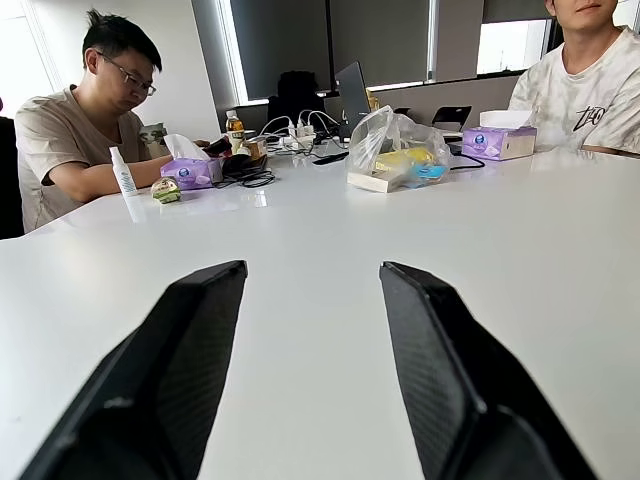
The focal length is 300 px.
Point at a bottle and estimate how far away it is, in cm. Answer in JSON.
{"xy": [121, 169], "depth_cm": 73.4}
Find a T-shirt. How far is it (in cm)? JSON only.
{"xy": [590, 107], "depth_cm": 80.8}
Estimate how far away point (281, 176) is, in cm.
74.3
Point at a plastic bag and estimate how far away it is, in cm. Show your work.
Position in the image: (390, 142)
Edges: (352, 134), (450, 159)
Size in pixels = √((450 − 352)² + (159 − 134)²) = 101 px
Actual size ≈ 19.5 cm
Depth = focal length × actual size / size in pixels = 300 × 19.5 / 101 = 57.9 cm
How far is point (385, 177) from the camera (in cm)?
54.2
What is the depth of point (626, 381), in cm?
17.5
